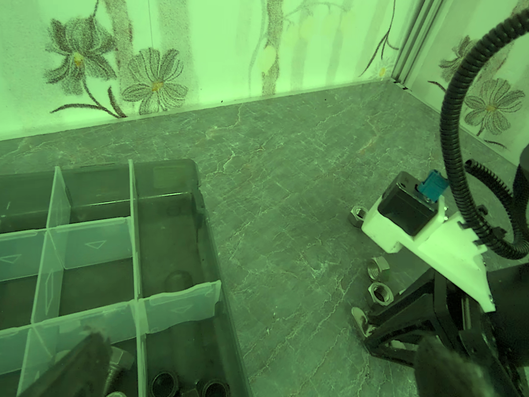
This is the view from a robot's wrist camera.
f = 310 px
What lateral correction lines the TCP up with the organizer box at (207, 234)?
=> Around 4.7 cm left.
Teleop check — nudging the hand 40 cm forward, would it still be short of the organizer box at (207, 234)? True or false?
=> False.
